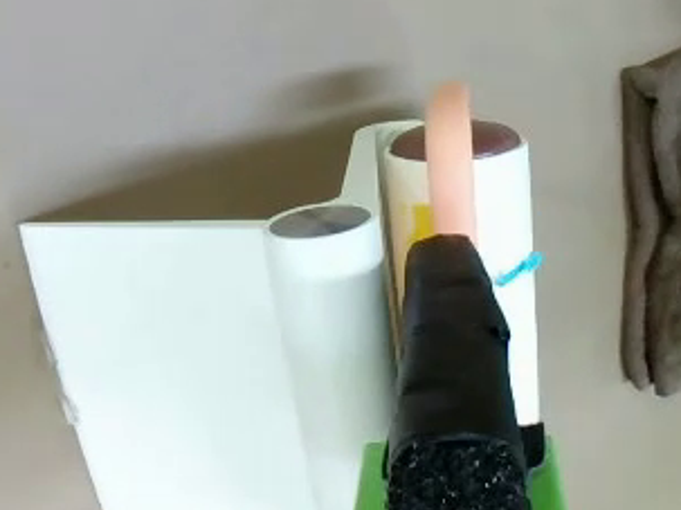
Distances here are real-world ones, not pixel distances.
<question>Between point column 578, row 495 and point column 623, row 450, what's the distance?</question>
<answer>I get 1.4 inches.</answer>
<question>Between point column 482, row 52 and point column 648, row 367, what's the distance?</question>
<answer>I get 7.3 inches.</answer>
<question>Between point column 351, row 454 and point column 405, row 475, what's the distance?</question>
<answer>I get 3.0 inches.</answer>
<question>From the camera's point of view, is point column 405, row 475 or point column 648, row 367 farther away?</question>
<answer>Point column 648, row 367, by depth.</answer>
<question>am i right that point column 482, row 52 is further from camera than point column 578, row 495</question>
<answer>nope</answer>
<question>In this picture, how far from the camera is point column 351, row 454?</question>
<answer>The depth is 7.3 inches.</answer>
<question>How much distance separates the camera from point column 623, row 450?</question>
<answer>Point column 623, row 450 sits about 15.5 inches away.</answer>
<question>How far is point column 250, row 302 from where the picture was taken?</question>
<answer>Around 7.8 inches.</answer>
